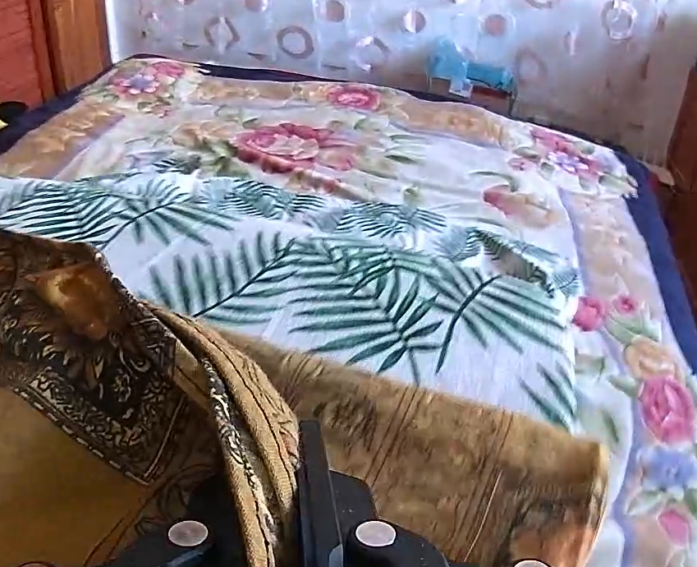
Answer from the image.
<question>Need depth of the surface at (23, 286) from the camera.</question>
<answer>Around 14.5 cm.</answer>
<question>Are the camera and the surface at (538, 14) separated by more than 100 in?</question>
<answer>No</answer>
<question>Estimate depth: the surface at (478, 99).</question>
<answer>156.6 cm.</answer>
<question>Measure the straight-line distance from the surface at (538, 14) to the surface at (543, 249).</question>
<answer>124.4 cm or so.</answer>
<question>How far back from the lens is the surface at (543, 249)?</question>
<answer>Roughly 75.7 cm from the viewpoint.</answer>
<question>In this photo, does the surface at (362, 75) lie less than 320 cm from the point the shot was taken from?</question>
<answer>Yes</answer>
